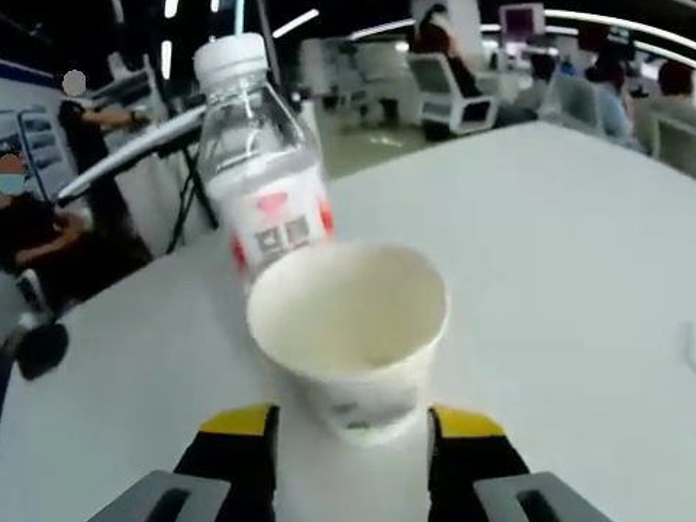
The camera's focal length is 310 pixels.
Relative to the camera, point <145, 369> sits at a depth of 0.19 m.
When point <144, 279> and point <595, 150> are compared by distance to the camera, the closer is point <144, 279>.
The z-distance from the camera to point <295, 237> is 0.14 m.
